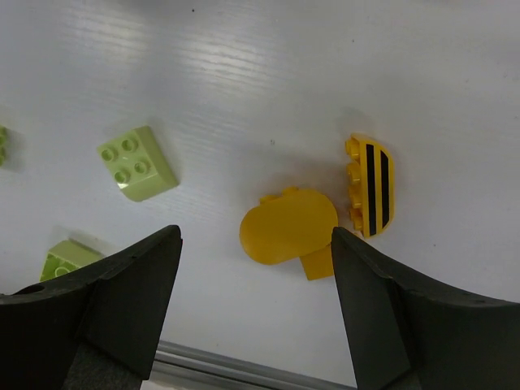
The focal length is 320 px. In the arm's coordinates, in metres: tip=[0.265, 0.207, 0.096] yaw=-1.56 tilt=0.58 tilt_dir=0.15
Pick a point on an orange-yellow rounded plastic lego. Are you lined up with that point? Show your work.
Orange-yellow rounded plastic lego: pixel (291, 227)
Spot straight below the gripper: (267, 195)
Gap right in the image: about 0.016 m
Gap up in the image: about -0.016 m
Image right, in the arm's axes = (cos(yaw), sin(yaw)) = (cos(-1.56), sin(-1.56)) = (0.011, -1.000)
Image up, in the arm's axes = (-sin(yaw), cos(yaw)) = (1.000, 0.011)
Move = gap right * image right + gap up * image up = 0.016 * (0.011, -1.000) + (-0.016) * (1.000, 0.011) = (-0.016, -0.016) m
Target = tip + move = (0.265, 0.207) + (-0.016, -0.016) = (0.249, 0.191) m
Distance to move = sqrt((-0.016)^2 + (-0.016)^2) = 0.023 m
Lined up (within 0.02 m)? 0.023 >= 0.02, so no
